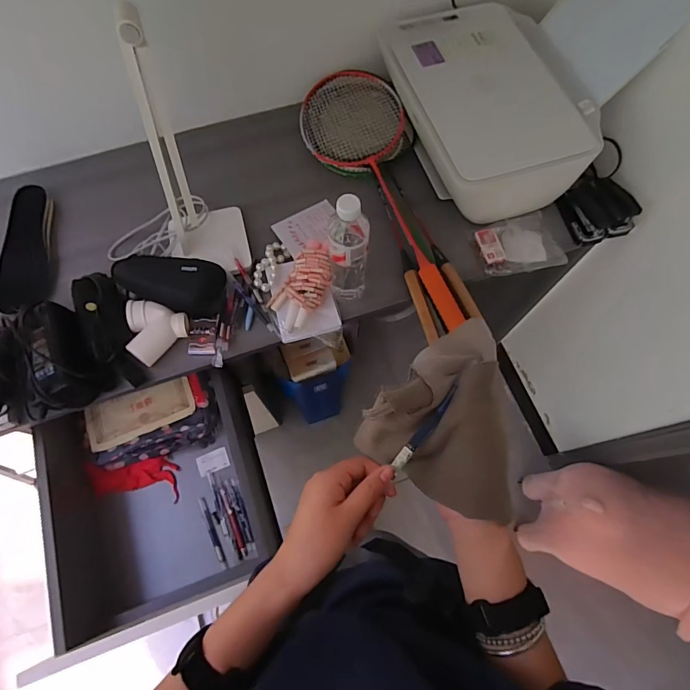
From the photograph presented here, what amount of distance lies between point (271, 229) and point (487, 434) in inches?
23.53

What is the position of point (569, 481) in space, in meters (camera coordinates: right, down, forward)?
(0.588, 0.358, 1.098)

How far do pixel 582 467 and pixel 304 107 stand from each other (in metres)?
1.089

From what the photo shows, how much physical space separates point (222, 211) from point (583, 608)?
154.6cm

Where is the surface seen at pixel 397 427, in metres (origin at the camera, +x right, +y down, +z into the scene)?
(0.049, 0.076, 0.387)

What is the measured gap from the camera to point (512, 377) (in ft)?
4.705

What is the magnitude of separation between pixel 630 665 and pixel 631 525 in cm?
50.9

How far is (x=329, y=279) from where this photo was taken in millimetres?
719

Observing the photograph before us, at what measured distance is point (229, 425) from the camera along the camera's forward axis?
747 mm

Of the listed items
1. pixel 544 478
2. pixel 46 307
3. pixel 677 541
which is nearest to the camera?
pixel 46 307

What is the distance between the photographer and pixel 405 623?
352mm

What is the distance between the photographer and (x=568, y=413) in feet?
4.068

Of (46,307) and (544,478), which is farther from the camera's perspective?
(544,478)

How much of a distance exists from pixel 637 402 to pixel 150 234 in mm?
1124

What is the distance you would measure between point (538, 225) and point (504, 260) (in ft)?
0.361

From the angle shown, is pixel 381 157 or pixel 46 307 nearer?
pixel 46 307

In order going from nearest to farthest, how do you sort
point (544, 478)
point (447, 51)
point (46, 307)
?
point (46, 307) < point (447, 51) < point (544, 478)

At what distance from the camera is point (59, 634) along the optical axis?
62.2 centimetres

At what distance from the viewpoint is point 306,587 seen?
311 mm

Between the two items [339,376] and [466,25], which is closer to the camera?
[466,25]

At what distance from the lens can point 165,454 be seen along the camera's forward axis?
857 millimetres

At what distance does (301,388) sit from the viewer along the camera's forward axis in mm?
1195

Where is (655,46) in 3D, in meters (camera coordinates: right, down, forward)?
(0.501, -0.481, 0.677)
